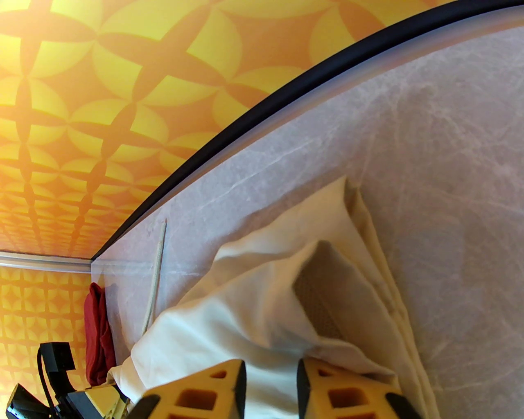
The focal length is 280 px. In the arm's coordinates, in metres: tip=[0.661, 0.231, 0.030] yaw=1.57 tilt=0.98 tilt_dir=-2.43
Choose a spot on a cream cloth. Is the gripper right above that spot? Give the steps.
Cream cloth: at (308, 284)
Where the gripper would land: (276, 357)
Offset right in the image ≈ 0.014 m
Offset up in the image ≈ 0.028 m
Image right, in the arm's axes = (cos(yaw), sin(yaw)) = (cos(1.57), sin(1.57)) = (0.001, 1.000)
Image up, in the arm's axes = (-sin(yaw), cos(yaw)) = (-1.000, 0.001)
Move = offset right * image right + offset up * image up = 0.014 * (0.001, 1.000) + 0.028 * (-1.000, 0.001) = (-0.028, 0.014) m
Goal = tip + move = (0.661, 0.231) + (-0.028, 0.014) = (0.633, 0.245) m
Length of the move = sqrt((-0.028)^2 + 0.014^2) = 0.031 m
Lined up (within 0.02 m)? 0.031 >= 0.02, so no
